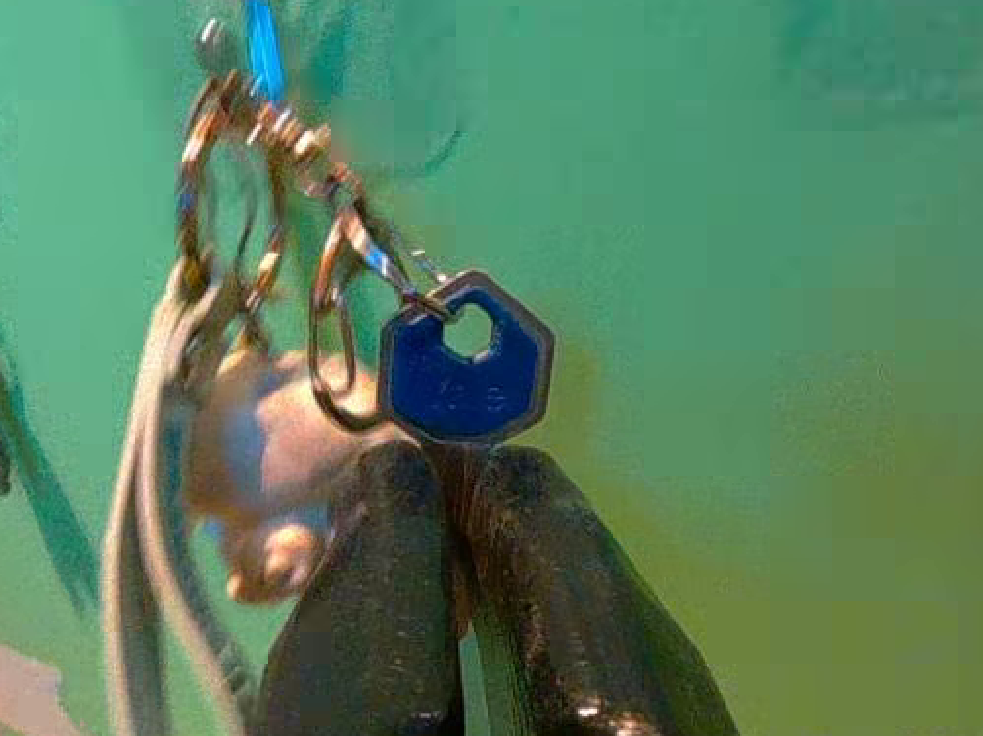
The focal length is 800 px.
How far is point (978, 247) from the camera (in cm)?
8.2
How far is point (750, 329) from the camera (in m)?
0.096
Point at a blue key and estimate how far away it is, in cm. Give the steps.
Position in the image: (447, 396)
Edges: (383, 350), (551, 363)
Size in pixels = √((551 − 383)² + (363 − 350)²) = 169 px
True size ≈ 2.0 cm
Depth = focal length × true size / size in pixels = 800 × 2.0 / 169 = 9.5 cm
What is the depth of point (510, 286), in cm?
10.9
